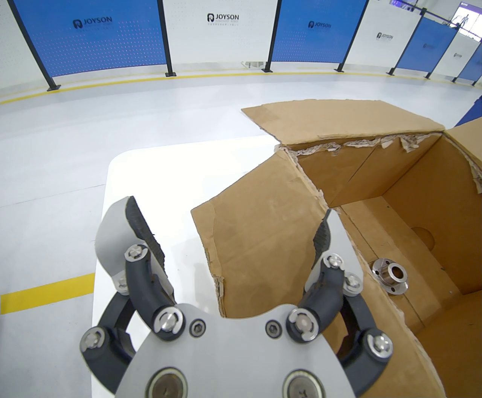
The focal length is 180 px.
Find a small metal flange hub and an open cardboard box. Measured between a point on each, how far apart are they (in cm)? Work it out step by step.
Small metal flange hub: at (391, 273), depth ≈ 25.0 cm
Open cardboard box: at (377, 178), depth ≈ 29.9 cm
Offset in the image plane ≈ 14.7 cm
Depth offset = 29.9 - 25.0 = 4.9 cm
Distance = √(offset in the image plane² + depth offset²) = √(14.7² + 4.9²) = 15.5 cm
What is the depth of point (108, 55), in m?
1.864
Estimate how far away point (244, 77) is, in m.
2.365
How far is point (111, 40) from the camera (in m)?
1.772
